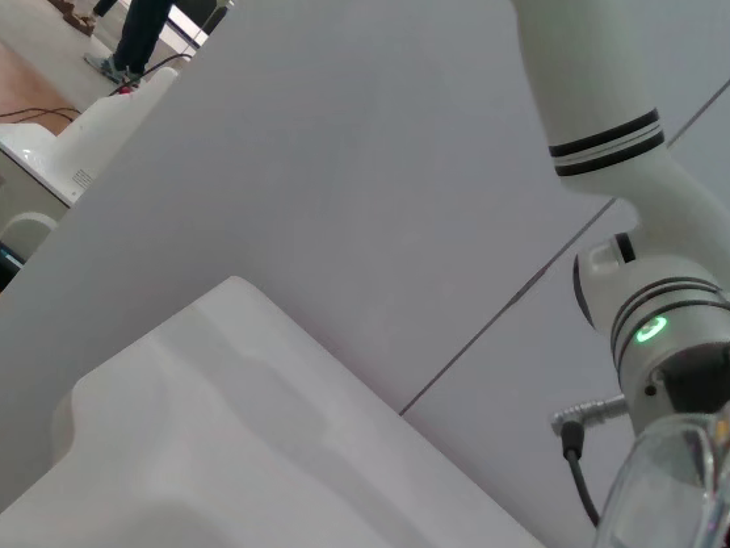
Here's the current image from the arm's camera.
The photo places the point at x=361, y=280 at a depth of 0.782m.
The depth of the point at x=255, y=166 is 0.771m.
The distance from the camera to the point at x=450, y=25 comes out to 0.736m.
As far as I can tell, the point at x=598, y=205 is 0.753m from the camera.
